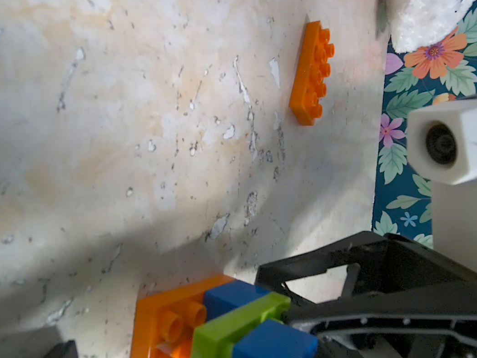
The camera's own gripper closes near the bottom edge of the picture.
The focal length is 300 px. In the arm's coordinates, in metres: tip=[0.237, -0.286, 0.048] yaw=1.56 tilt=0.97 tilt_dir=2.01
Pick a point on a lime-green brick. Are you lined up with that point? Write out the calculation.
Lime-green brick: at (219, 334)
Spot straight below the gripper: (199, 357)
Offset right in the image ~ 0.009 m
Offset up in the image ~ 0.004 m
Image right, in the arm's axes = (cos(yaw), sin(yaw)) = (cos(1.56), sin(1.56)) = (0.011, 1.000)
Image up, in the arm's axes = (-sin(yaw), cos(yaw)) = (-1.000, 0.011)
Move = offset right * image right + offset up * image up = 0.009 * (0.011, 1.000) + 0.004 * (-1.000, 0.011) = (-0.004, 0.009) m
Target = tip + move = (0.237, -0.286) + (-0.004, 0.009) = (0.233, -0.277) m
Distance to move = sqrt((-0.004)**2 + 0.009**2) = 0.010 m
Lined up (within 0.02 m)? 0.010 < 0.02, so yes
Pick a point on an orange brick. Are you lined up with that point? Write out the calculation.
Orange brick: at (313, 68)
Spot straight below the gripper: (199, 357)
Offset right in the image ~ 0.162 m
Offset up in the image ~ 0.116 m
Image right, in the arm's axes = (cos(yaw), sin(yaw)) = (cos(1.56), sin(1.56)) = (0.011, 1.000)
Image up, in the arm's axes = (-sin(yaw), cos(yaw)) = (-1.000, 0.011)
Move = offset right * image right + offset up * image up = 0.162 * (0.011, 1.000) + 0.116 * (-1.000, 0.011) = (-0.114, 0.163) m
Target = tip + move = (0.237, -0.286) + (-0.114, 0.163) = (0.123, -0.123) m
Distance to move = sqrt((-0.114)**2 + 0.163**2) = 0.199 m
Lined up (within 0.02 m)? 0.199 >= 0.02, so no
